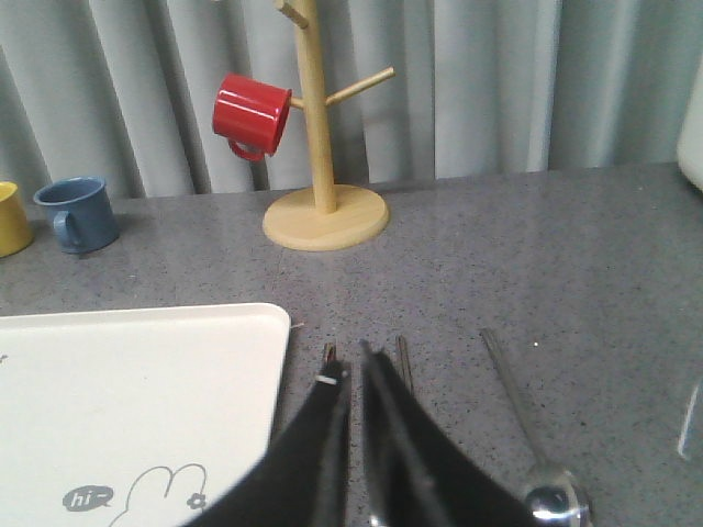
Input: Moving sideways, through which edge could the tray located at column 137, row 411 leave the frame after the shorter trip: right or left?
Output: Left.
Input: From the camera's view, does the spoon located at column 557, row 502 add to the count of things on the gripper's left side?
Output: No.
Input: As seen from the camera, a string stretched from the spoon located at column 557, row 502 to the gripper would run in which direction, right or left?
Output: Left.
